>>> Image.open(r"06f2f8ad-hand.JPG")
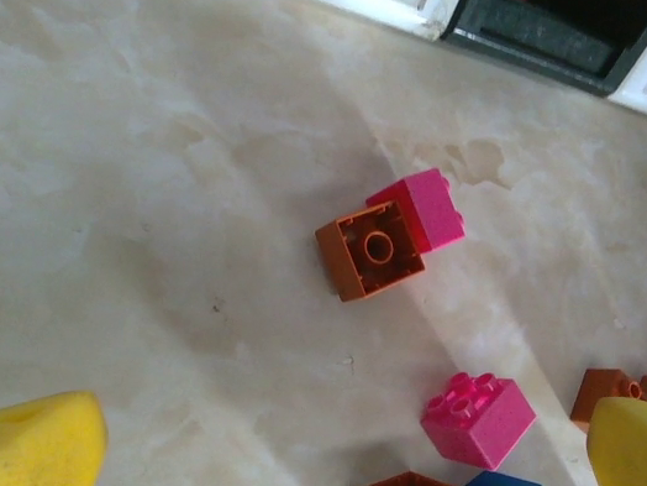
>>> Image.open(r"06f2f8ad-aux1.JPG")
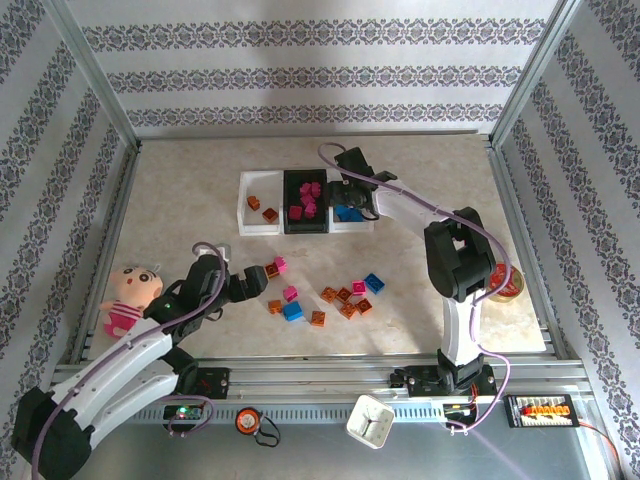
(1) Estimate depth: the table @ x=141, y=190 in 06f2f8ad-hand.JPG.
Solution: Roughly 0.179 meters
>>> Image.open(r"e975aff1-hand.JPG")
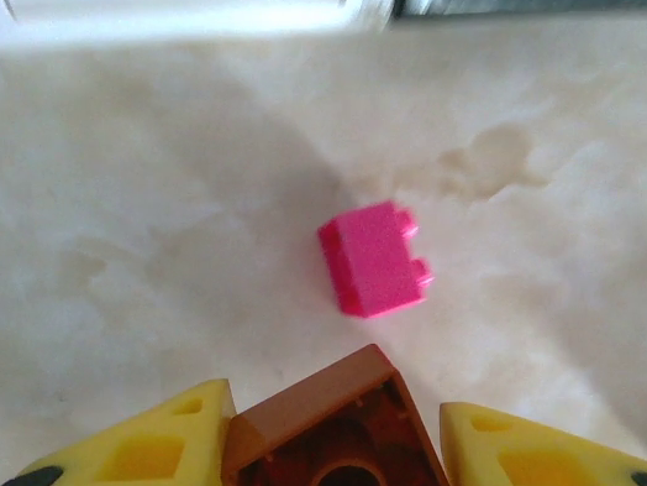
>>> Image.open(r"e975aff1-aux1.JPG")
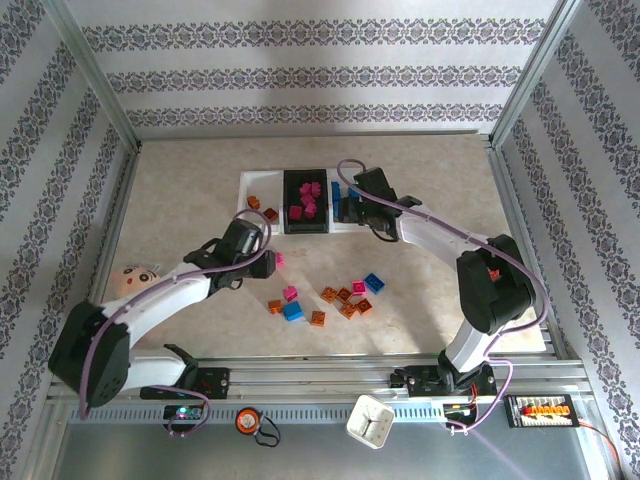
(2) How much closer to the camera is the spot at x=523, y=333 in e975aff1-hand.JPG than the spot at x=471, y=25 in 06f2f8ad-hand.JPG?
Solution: 0.040 meters
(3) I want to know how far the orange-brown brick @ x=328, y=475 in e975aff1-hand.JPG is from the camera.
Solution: Roughly 0.083 meters
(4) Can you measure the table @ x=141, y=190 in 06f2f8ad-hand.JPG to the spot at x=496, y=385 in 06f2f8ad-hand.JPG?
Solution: Roughly 0.157 meters
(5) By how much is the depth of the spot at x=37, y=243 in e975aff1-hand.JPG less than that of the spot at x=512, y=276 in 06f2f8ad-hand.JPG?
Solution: 0.093 meters
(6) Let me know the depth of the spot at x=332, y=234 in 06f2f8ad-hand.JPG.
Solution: Roughly 0.189 meters
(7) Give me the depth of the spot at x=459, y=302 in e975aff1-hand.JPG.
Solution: Roughly 0.177 meters
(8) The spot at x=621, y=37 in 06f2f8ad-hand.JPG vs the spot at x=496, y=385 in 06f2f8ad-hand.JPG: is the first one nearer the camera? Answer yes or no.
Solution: No
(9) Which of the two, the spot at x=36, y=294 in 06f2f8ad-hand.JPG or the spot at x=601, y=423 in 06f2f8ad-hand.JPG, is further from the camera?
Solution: The spot at x=36, y=294 in 06f2f8ad-hand.JPG
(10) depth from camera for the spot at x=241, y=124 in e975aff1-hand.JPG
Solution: Roughly 0.170 meters
